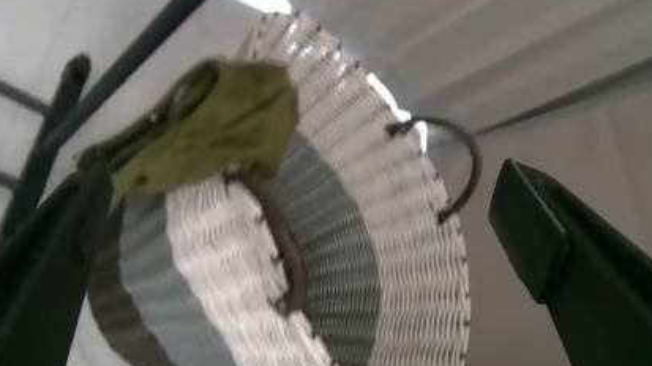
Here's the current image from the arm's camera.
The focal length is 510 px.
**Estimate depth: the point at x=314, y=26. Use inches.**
about 25.5 inches

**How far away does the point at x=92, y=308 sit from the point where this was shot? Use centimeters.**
about 73.9 centimeters

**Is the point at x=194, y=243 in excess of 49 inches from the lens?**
no

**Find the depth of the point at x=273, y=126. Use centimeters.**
about 48.0 centimeters

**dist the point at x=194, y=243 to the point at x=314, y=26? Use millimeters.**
about 315 millimeters

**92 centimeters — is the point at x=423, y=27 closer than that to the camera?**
no

